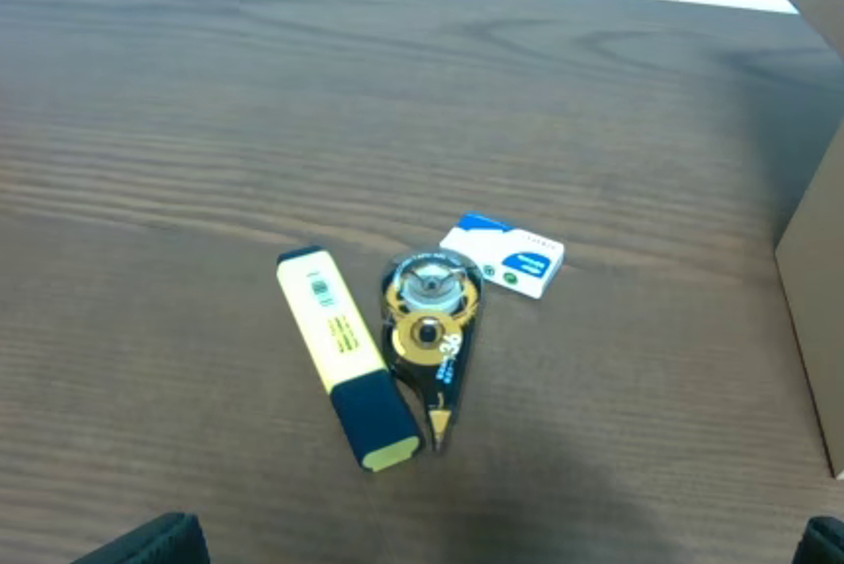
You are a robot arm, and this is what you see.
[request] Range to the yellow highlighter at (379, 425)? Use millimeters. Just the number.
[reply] 235
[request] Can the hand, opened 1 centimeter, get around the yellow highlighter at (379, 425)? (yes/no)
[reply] No.
